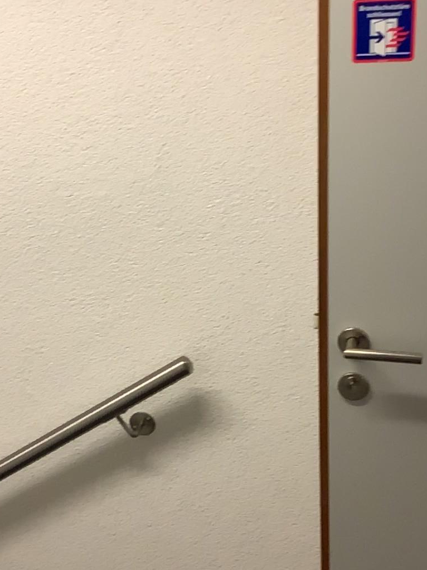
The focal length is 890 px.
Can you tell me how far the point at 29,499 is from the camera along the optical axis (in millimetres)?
2129

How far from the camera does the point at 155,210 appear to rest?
1.81 metres

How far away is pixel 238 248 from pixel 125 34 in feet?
1.55

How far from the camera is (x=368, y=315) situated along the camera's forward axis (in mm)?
1498

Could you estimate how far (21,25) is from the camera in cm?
172

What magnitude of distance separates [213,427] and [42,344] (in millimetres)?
423

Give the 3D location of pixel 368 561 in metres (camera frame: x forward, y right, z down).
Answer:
(1.67, 0.29, 0.52)

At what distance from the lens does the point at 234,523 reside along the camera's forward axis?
2030mm

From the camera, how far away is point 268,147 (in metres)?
1.71

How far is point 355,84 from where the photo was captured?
4.52 feet

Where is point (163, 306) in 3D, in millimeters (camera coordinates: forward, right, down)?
(1880, -106, 46)

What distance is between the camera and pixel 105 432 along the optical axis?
200cm

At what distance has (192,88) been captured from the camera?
1.70 metres

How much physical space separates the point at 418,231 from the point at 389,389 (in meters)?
0.29

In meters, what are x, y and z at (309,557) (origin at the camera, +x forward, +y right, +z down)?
(1.93, 0.21, 0.59)
